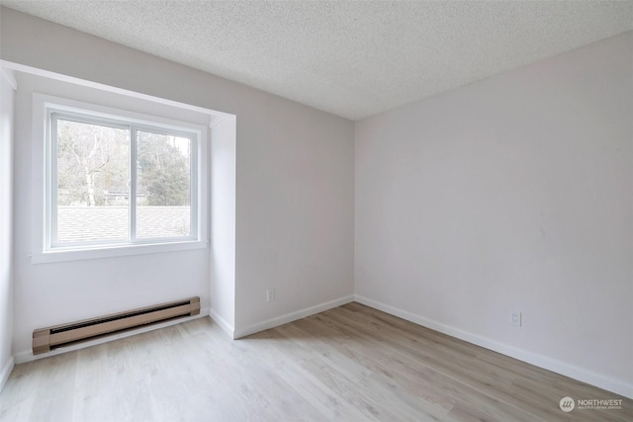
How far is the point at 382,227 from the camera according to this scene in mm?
3311

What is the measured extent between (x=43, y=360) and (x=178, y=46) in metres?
2.76

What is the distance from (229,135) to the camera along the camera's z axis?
2.70 metres

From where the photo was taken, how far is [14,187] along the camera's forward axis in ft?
6.77

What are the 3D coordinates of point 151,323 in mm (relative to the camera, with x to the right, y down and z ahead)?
(-1710, 1171, 2695)

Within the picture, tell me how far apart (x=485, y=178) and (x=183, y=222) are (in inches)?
127

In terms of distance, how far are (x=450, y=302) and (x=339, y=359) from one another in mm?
1289

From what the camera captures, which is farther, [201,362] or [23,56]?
[201,362]

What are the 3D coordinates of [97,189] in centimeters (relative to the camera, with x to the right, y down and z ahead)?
(-215, -21, 254)

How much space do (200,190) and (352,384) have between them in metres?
2.53

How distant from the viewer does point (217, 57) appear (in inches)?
84.0

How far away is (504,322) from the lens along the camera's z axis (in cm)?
229

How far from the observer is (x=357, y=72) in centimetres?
232

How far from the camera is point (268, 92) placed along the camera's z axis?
9.14 ft

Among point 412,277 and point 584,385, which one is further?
point 412,277

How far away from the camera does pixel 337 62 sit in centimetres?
217

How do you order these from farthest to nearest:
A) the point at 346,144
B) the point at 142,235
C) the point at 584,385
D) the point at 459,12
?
the point at 346,144 > the point at 142,235 > the point at 584,385 > the point at 459,12

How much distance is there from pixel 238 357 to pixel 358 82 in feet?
9.00

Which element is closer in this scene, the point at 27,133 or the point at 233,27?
the point at 233,27

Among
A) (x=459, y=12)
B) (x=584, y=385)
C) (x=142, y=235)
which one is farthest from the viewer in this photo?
(x=142, y=235)

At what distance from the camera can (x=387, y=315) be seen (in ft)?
10.3

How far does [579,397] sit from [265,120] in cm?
339

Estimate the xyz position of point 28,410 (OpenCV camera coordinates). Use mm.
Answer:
(-1800, 1247, 1621)
